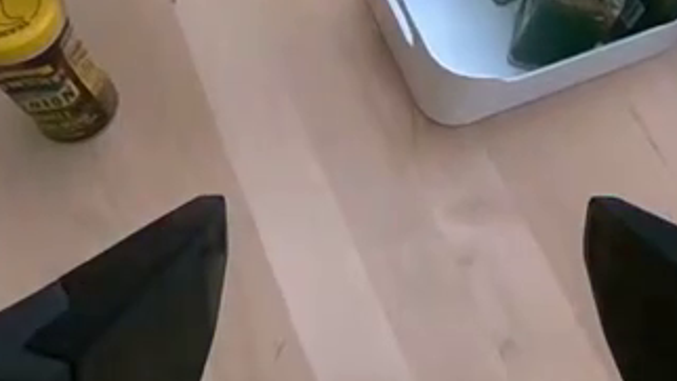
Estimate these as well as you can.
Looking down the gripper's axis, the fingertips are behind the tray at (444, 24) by 13.0 in.
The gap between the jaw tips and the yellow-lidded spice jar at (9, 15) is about 10.3 in.
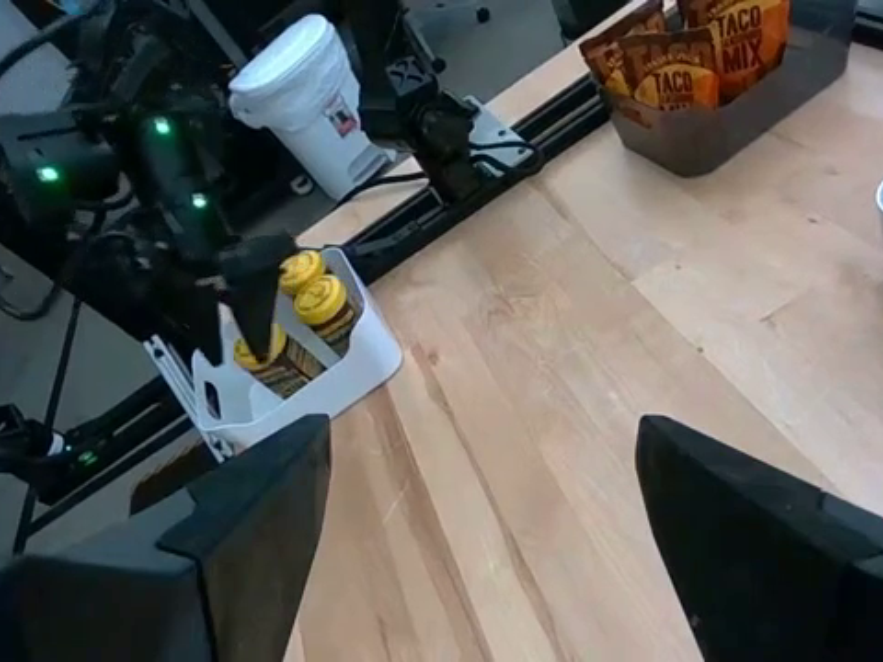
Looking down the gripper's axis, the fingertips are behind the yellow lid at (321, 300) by 16.2 in.
